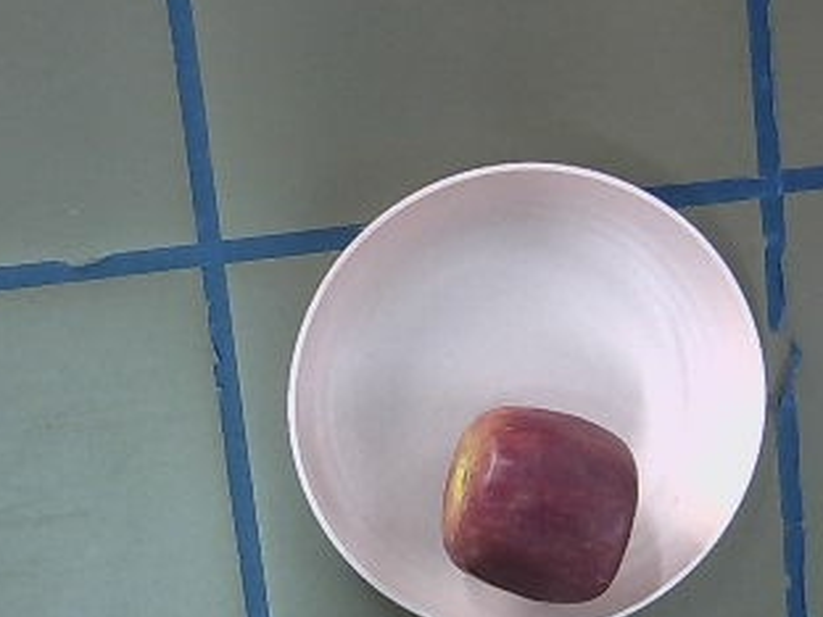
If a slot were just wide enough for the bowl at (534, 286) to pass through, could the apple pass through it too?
yes
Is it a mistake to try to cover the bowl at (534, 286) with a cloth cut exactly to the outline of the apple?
yes
